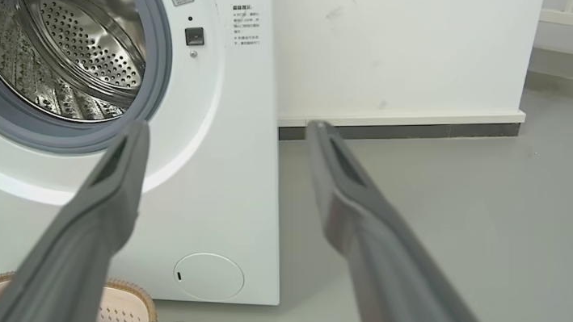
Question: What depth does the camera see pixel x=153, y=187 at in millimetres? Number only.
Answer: 553

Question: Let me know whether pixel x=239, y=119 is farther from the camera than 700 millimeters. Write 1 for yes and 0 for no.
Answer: 0

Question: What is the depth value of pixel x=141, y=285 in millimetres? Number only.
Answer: 667

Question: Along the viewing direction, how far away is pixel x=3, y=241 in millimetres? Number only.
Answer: 615

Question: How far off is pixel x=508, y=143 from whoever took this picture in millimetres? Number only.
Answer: 1174

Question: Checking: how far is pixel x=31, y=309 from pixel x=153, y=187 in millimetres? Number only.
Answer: 515

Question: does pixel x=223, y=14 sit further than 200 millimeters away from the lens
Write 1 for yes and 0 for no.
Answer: 1

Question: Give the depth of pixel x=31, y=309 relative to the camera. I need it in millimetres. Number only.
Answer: 60

